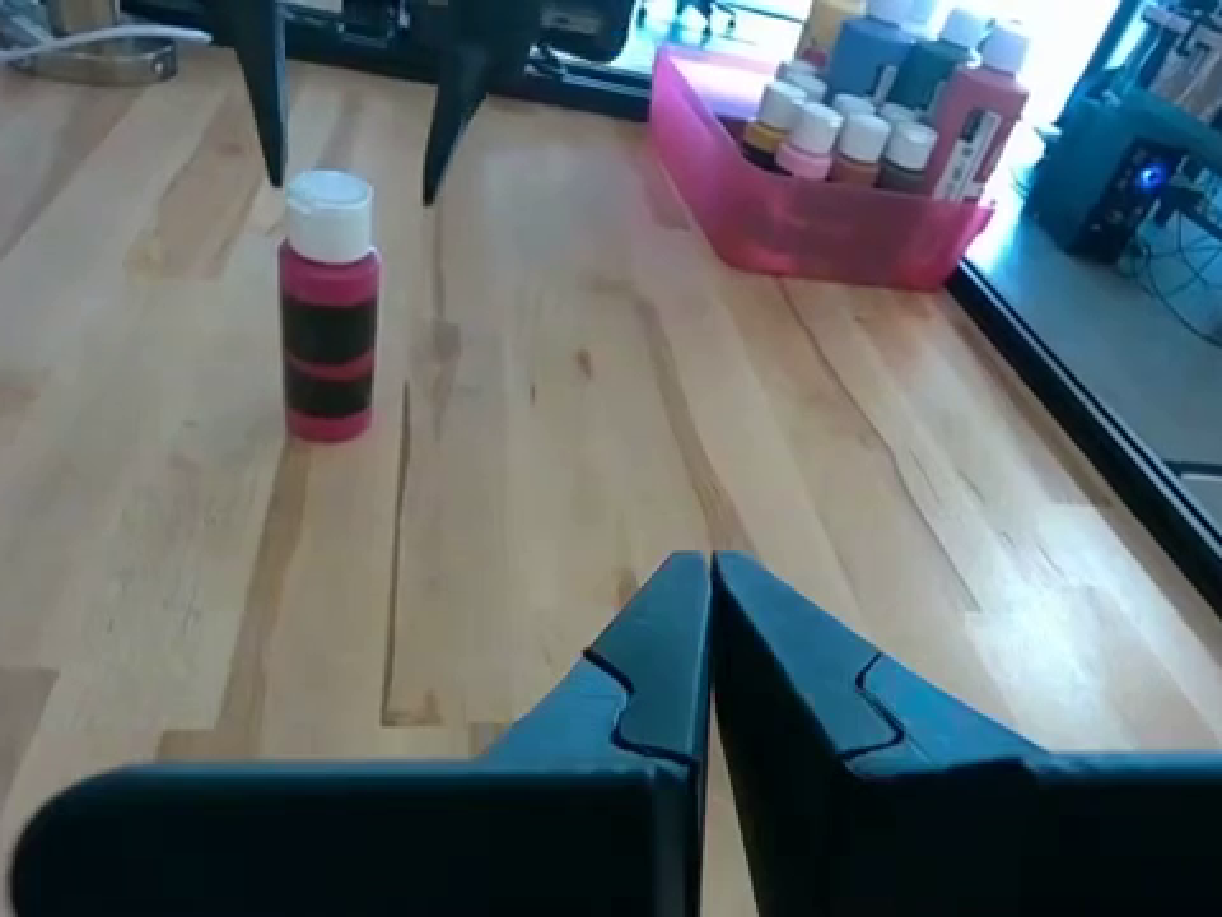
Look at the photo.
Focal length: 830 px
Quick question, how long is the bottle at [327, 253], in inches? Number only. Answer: 4.0
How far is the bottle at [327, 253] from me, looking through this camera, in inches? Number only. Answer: 10.8
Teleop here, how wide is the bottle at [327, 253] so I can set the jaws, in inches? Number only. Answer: 1.2
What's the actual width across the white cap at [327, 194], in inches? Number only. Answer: 1.0
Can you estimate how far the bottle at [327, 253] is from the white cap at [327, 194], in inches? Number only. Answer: 0.7
